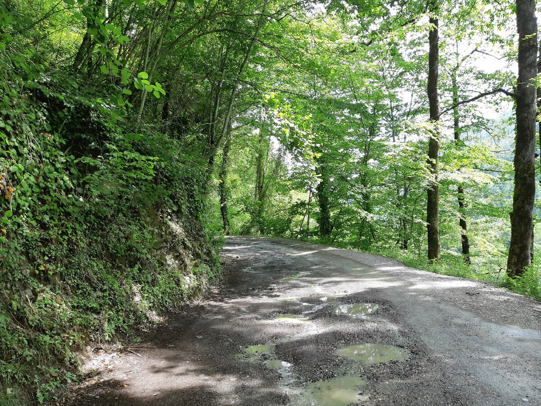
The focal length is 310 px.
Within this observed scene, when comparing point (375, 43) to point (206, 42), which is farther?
point (375, 43)

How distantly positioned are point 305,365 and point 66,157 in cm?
453

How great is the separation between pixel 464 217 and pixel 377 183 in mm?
5575

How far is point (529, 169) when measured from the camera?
7.60 m

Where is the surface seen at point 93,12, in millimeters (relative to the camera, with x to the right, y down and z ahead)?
(-1420, -1528, 2453)

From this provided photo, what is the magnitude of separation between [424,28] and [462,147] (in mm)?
8541

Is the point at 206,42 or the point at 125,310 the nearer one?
the point at 125,310

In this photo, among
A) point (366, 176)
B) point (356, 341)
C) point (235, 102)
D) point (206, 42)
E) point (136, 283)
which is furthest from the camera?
point (366, 176)

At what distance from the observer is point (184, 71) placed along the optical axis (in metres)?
9.44

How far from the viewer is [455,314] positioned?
502cm

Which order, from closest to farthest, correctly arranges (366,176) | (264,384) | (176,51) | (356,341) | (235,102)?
(264,384) → (356,341) → (176,51) → (235,102) → (366,176)

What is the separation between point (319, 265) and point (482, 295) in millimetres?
4757

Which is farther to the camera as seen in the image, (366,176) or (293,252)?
(366,176)

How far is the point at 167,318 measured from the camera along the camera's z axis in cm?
550

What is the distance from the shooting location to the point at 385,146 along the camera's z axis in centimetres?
1459

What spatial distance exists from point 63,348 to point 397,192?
17180 millimetres

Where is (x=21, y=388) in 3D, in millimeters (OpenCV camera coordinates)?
(-2377, 1770, 2910)

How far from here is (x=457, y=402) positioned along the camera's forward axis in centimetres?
285

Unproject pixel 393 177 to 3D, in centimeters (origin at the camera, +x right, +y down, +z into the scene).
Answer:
(664, -140, 1642)

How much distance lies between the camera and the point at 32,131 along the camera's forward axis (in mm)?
4297

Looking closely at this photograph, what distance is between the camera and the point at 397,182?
52.2 ft

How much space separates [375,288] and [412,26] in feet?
25.5

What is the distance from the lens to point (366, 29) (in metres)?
9.13
